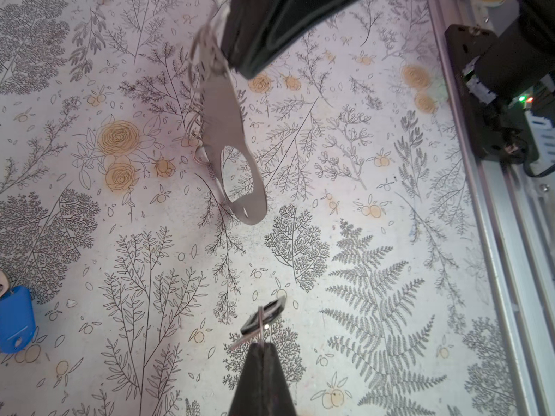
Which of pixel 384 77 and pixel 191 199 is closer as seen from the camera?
pixel 191 199

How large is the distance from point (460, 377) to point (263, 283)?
178mm

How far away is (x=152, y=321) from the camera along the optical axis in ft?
0.58

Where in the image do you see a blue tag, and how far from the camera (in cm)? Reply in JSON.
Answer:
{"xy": [13, 319], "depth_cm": 15.3}

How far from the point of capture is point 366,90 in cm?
30.1

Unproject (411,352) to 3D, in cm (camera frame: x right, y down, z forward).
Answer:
(11.1, 11.3, 20.0)

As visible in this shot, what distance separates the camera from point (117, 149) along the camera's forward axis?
22.4 centimetres

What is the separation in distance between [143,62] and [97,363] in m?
0.28

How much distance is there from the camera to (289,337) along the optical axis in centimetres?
18.8

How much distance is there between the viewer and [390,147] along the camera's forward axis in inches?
10.82

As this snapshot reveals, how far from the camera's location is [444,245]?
24.1 centimetres

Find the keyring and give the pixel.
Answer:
(228, 144)

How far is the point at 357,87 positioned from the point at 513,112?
18.5 cm

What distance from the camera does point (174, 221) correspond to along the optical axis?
207 mm

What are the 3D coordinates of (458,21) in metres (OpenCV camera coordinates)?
(0.259, -0.251, 0.373)

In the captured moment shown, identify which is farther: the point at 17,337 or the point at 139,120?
the point at 139,120

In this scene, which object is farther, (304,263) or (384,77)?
(384,77)

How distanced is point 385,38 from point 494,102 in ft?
0.50

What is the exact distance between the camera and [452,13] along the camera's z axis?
0.38 meters
